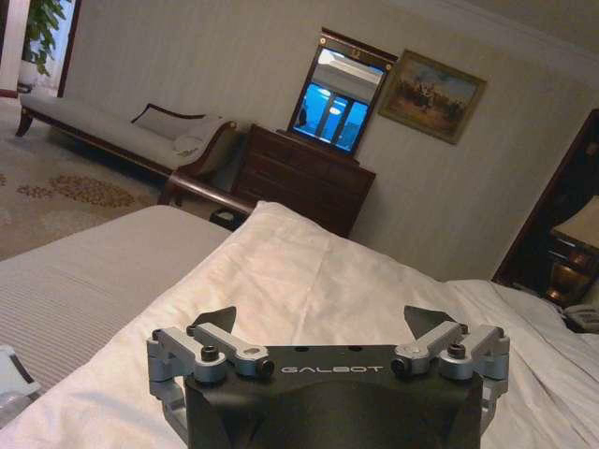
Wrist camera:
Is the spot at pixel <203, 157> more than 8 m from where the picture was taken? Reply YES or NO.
NO
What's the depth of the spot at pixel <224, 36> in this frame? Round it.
3.5 m
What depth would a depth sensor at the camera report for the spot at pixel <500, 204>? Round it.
3.6 m
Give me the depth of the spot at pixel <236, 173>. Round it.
3.3 m
